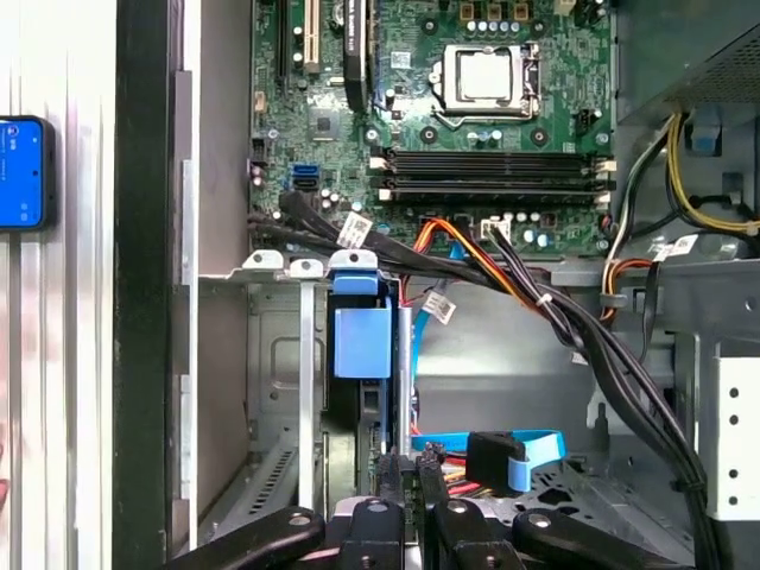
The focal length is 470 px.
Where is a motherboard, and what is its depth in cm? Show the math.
Location: (405, 112)
Edge pixels: (252, 128), (612, 128)
Size in the image = 612 − 252 = 360 px
Physical size ≈ 24.5 cm
Depth = focal length × physical size / size in the image = 470 × 24.5 / 360 = 32.0 cm
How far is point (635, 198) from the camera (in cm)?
31.7
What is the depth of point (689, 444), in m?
0.208
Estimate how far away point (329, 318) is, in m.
0.179
